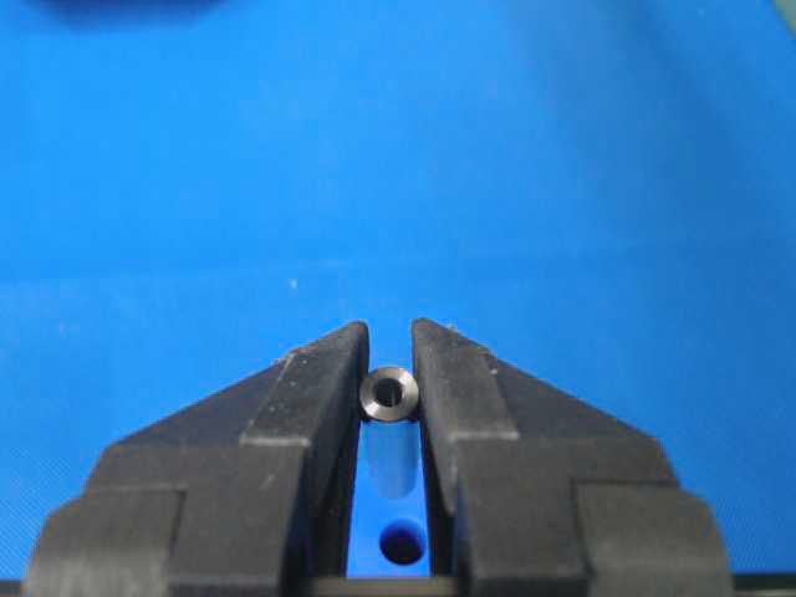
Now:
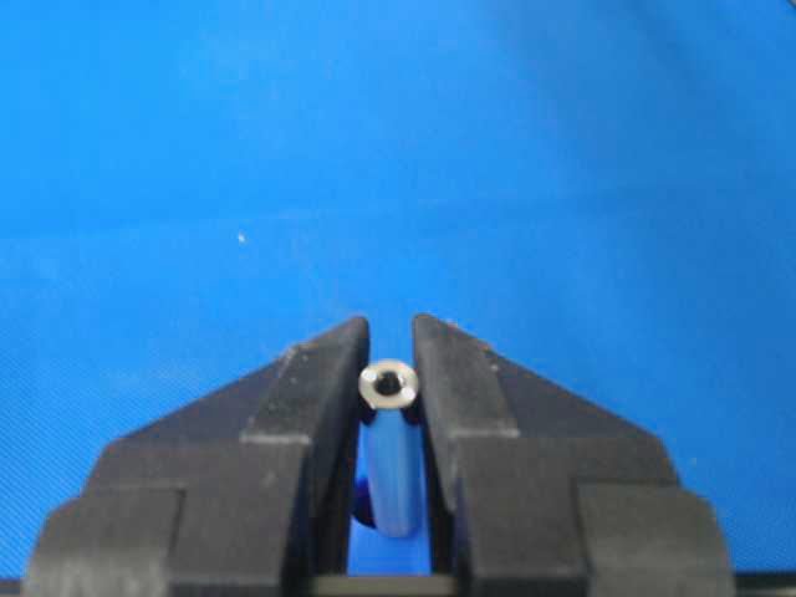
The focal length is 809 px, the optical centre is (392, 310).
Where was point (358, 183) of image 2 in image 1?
[398, 251]
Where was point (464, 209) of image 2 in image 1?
[490, 280]
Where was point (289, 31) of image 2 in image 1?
[341, 97]
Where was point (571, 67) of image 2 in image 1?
[596, 142]
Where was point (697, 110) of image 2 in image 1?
[708, 188]
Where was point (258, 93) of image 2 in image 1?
[312, 160]
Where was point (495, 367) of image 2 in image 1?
on the gripper
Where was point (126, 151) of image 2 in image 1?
[195, 212]
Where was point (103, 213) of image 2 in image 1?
[176, 271]
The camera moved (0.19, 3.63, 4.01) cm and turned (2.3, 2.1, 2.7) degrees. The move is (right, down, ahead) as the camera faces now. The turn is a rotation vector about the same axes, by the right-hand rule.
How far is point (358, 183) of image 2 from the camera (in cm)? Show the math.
In image 1: (398, 251)
Lens distortion: small
Without the rotation = (398, 251) rotated by (-2.3, -2.1, -2.7) degrees = (366, 284)
Disparity in y = 284 - 183 = 101 px
Pixels from centre = 284 - 310 = -26 px
Depth = (focal length * move down - pixels from centre * move ahead) / disparity = (809 * 3.63 - (-26) * 4.01) / 101 = (2936.67 - (-104.26)) / 101 = 3040.93 / 101 = 30.1 cm
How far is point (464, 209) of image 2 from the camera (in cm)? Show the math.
In image 1: (490, 280)
Lens distortion: small
Without the rotation = (490, 280) rotated by (-2.3, -2.1, -2.7) degrees = (459, 309)
Disparity in y = 309 - 209 = 100 px
Pixels from centre = 309 - 310 = -1 px
Depth = (focal length * move down - pixels from centre * move ahead) / disparity = (809 * 3.63 - (-1) * 4.01) / 100 = (2936.67 - (-4.01)) / 100 = 2940.68 / 100 = 29.4 cm
